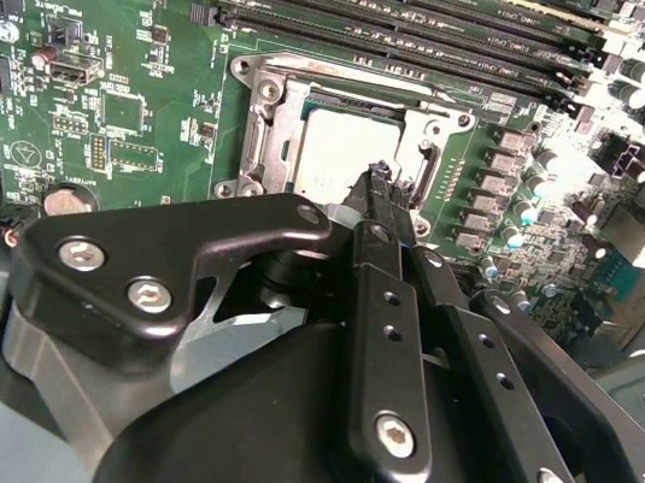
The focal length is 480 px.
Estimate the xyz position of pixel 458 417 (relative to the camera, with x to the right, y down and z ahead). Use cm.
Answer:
(2.4, 3.1, 8.3)

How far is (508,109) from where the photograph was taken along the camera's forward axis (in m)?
0.197

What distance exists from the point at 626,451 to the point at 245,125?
0.168 m

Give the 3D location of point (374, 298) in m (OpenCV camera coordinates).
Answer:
(0.010, 0.011, 0.094)

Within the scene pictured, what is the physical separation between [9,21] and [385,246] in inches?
6.52

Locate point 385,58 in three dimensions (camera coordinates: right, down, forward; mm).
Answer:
(25, -72, 183)

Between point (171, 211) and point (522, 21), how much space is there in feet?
0.500

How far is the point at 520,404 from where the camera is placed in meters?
0.080

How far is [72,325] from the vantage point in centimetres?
7.1

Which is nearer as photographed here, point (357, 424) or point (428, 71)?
point (357, 424)

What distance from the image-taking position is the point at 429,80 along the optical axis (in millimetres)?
189

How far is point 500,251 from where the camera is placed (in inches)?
9.34

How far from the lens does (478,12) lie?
172 millimetres

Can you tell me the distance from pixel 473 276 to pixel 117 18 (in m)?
0.193

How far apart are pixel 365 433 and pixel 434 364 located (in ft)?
0.115

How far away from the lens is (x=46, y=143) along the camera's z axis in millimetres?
204

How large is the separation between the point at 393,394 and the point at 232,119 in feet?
0.505

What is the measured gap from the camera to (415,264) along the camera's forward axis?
0.123 meters

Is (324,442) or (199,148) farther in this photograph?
(199,148)

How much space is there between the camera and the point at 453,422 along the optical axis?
0.081 m

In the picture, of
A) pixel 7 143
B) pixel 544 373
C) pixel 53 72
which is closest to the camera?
pixel 544 373

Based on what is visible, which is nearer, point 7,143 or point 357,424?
point 357,424

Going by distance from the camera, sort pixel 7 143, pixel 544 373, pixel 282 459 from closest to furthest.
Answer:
pixel 282 459 → pixel 544 373 → pixel 7 143
